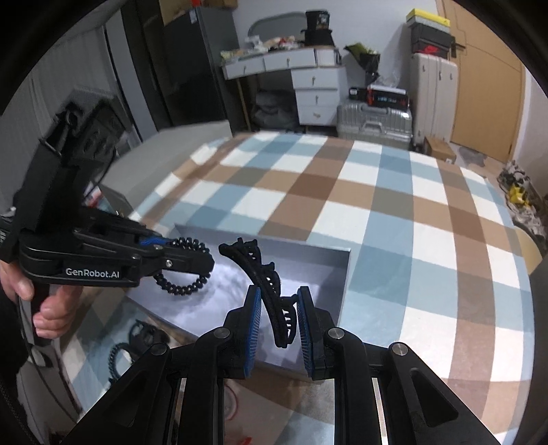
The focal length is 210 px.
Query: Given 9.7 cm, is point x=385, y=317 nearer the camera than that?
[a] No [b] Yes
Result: a
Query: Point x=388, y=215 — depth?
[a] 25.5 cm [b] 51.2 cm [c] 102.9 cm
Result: a
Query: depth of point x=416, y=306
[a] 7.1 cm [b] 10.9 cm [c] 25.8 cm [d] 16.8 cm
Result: d
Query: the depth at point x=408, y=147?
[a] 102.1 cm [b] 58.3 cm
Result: a
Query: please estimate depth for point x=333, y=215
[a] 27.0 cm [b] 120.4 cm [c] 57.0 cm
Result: a
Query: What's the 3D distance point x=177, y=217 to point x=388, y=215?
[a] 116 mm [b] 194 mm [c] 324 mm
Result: c
